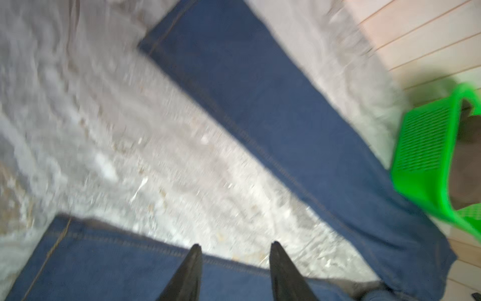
Is the denim at (211, 45) higher or lower than the gripper's aim point in the wrist camera, and by what distance in millimetres? Roughly is fine. Use signs: + is up.
Answer: +110
Where does the denim at (211, 45) sit laterally compared with the fingertips in millimetres? Roughly is fine. Count right as positive.
Answer: -30
Is the gripper going to be short of the denim at (211, 45) even after moving 400 millimetres in the direction it points? Write 1 for yes and 0 for no.
Answer: 0
